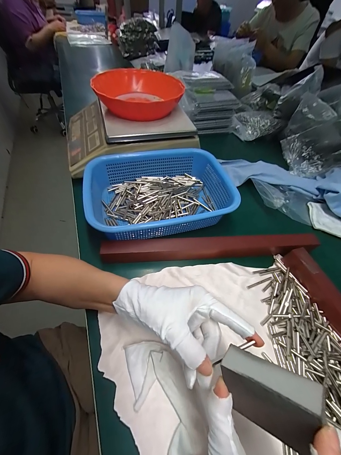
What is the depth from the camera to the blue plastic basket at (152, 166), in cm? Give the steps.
Edges: (82, 202), (237, 188)
Physical span across the line of sight ≈ 33.1 cm
Apparent span = √((237 - 82)² + (202 - 188)²) = 156 px
Focal length ≈ 180 px
Distance = focal length · physical span / apparent span = 180 · 33.1 / 156 = 38.2 cm
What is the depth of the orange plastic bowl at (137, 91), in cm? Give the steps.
Edges: (90, 82), (184, 93)
Physical span across the line of sight ≈ 23.1 cm
Apparent span = √((184 - 90)² + (93 - 82)²) = 95 px
Distance = focal length · physical span / apparent span = 180 · 23.1 / 95 = 43.8 cm
